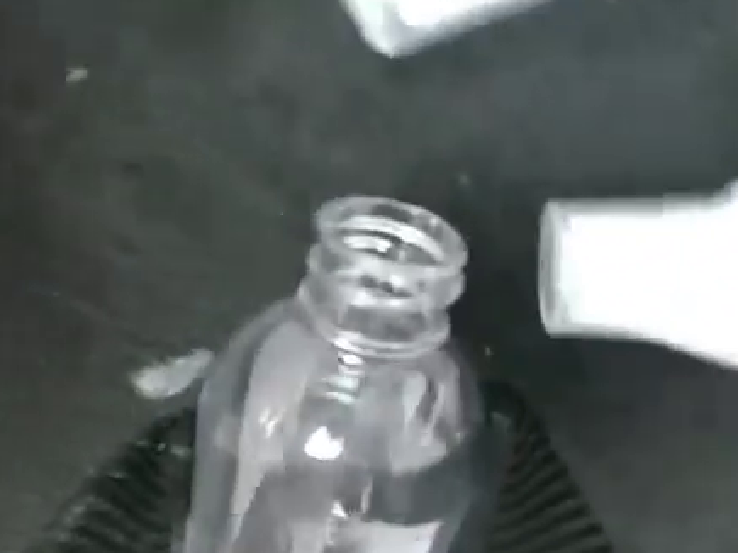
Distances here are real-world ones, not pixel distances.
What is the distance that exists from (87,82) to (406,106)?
0.141 ft

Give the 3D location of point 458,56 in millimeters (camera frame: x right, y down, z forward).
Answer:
(12, -29, 102)

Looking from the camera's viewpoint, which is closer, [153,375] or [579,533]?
[579,533]

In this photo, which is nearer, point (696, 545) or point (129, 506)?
point (129, 506)

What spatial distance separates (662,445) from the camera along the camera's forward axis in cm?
13.5

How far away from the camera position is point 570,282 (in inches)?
4.05

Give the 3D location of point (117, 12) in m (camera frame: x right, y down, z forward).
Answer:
(-0.032, -0.034, 0.101)

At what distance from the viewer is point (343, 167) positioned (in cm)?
11.0

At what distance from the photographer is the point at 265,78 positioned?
10.4cm

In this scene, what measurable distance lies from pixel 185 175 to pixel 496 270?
0.159ft

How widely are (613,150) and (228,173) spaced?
54mm

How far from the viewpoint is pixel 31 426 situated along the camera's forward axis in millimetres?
136

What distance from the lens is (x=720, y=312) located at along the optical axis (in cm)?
10.2

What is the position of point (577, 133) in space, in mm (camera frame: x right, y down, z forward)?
(29, -20, 106)

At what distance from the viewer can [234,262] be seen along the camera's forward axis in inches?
4.65

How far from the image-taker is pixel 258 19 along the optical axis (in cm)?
10.1

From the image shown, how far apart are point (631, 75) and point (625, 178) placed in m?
0.015

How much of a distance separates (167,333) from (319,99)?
1.86 inches

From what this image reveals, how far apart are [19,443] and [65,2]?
3.11 inches

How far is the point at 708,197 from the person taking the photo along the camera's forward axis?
11.0 centimetres

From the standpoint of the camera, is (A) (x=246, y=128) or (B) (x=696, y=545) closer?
(A) (x=246, y=128)
